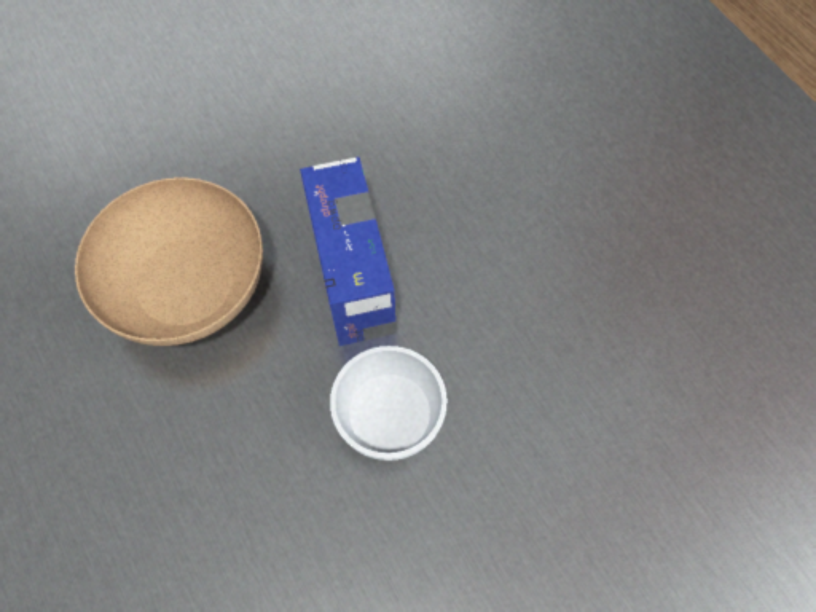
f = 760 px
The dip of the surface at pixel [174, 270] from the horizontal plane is 0°.
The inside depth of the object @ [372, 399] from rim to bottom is 2 cm.
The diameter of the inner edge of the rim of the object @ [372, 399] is 5 cm.
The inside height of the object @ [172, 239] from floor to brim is 3 cm.
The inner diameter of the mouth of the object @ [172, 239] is 9 cm.
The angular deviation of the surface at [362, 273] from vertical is 90°.
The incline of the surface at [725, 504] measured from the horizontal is 0°.
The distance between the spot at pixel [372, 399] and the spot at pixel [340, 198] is 10 cm.
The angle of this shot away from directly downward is 25°.
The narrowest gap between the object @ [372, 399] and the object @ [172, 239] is 6 cm.
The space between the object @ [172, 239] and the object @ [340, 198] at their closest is 3 cm.
